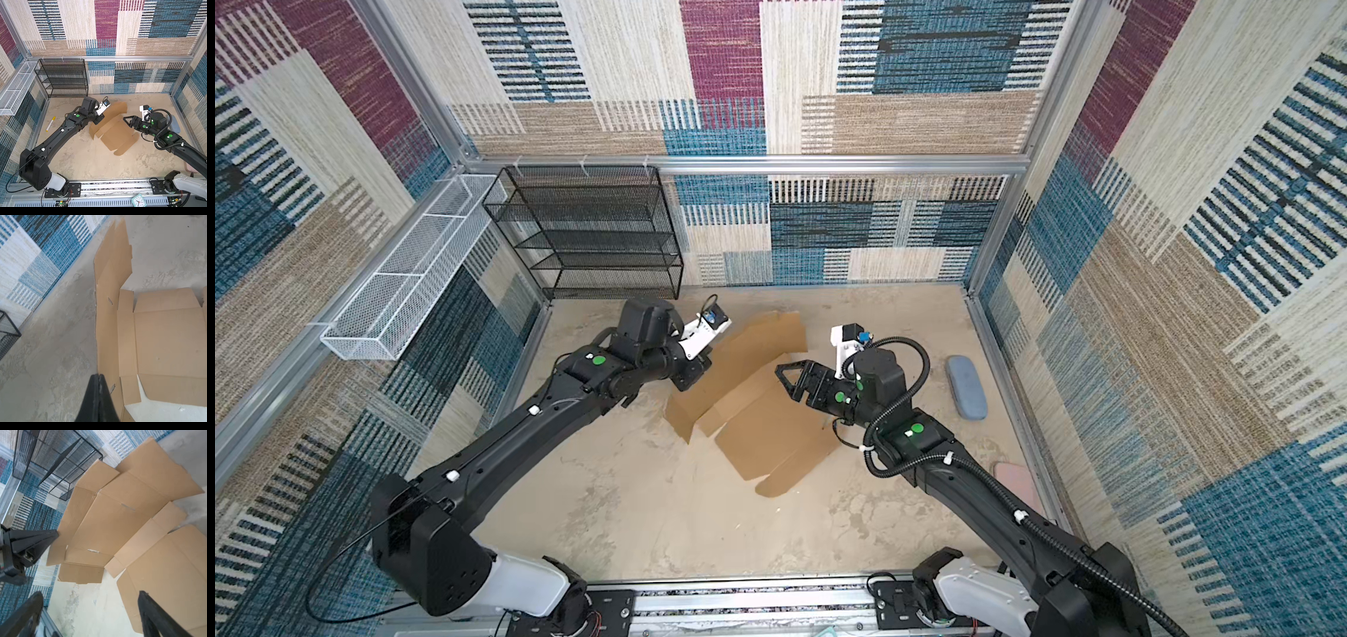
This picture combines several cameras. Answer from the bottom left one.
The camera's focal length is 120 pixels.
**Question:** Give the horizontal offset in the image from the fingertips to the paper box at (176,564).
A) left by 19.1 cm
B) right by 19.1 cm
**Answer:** B

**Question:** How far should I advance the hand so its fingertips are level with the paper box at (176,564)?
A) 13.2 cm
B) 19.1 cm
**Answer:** A

